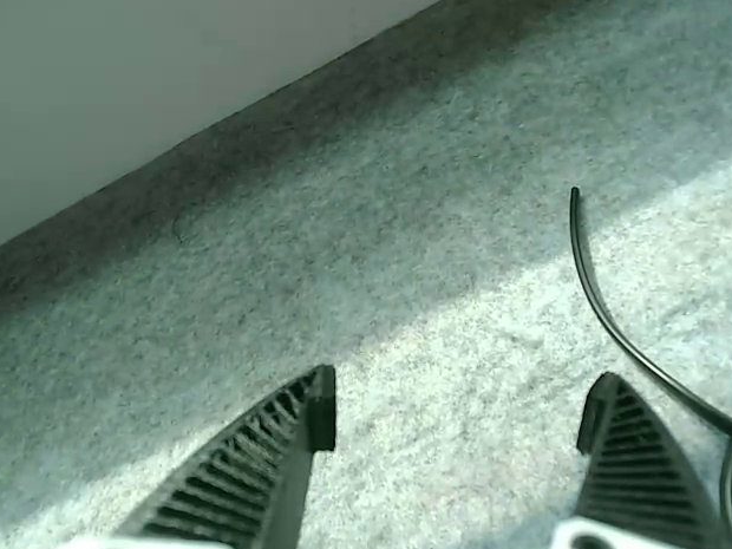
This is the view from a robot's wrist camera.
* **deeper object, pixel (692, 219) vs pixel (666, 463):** pixel (692, 219)
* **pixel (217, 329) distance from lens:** 263 millimeters
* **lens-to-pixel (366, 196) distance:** 278 millimeters
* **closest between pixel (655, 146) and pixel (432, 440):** pixel (432, 440)
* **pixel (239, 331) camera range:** 257 millimeters
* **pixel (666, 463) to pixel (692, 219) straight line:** 138 millimeters
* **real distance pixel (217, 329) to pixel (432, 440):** 127 millimeters
